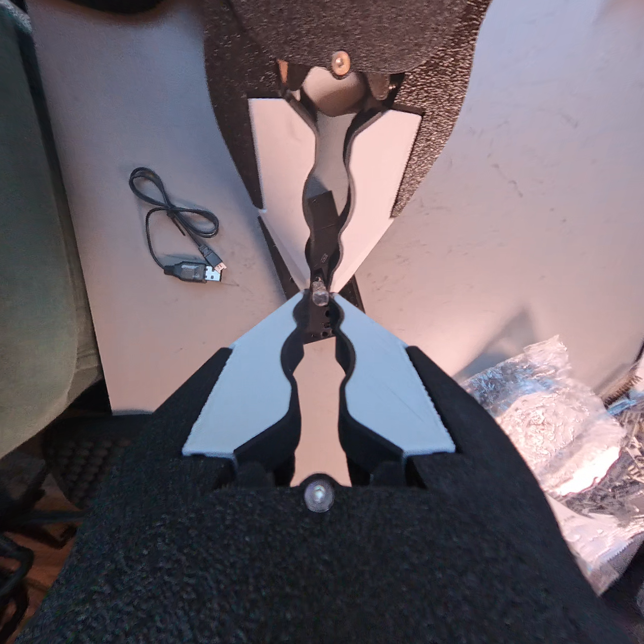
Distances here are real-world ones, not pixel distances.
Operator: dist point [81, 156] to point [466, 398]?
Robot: Approx. 30.5 cm.
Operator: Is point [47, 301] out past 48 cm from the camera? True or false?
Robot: False.
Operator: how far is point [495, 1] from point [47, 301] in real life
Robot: Approx. 37.0 cm.
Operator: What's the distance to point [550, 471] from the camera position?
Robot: Approx. 22.6 cm.
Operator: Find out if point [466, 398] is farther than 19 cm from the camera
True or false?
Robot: False.
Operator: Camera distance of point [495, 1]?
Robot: Approx. 16.9 cm.
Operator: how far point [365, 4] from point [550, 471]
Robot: Approx. 31.8 cm.
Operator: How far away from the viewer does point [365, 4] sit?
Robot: Approx. 8.0 cm.
